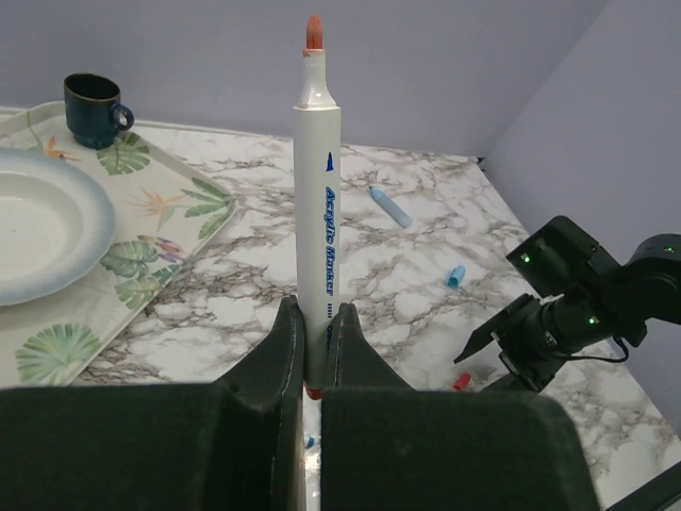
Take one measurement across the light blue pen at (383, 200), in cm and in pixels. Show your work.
Real span ≈ 10.1 cm
Edges: (369, 187), (409, 225)
Span in the image = sqrt((409 - 369)^2 + (225 - 187)^2) = 55 px
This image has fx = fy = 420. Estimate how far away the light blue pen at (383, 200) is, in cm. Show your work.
Depth = focal length * real span / span in the image = 420 * 10.1 / 55 = 77.1 cm
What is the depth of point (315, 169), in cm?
10.7
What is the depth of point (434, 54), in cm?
75.0
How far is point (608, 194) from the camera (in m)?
0.800
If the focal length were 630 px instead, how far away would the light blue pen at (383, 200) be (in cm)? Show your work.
Depth = focal length * real span / span in the image = 630 * 10.1 / 55 = 115.7 cm
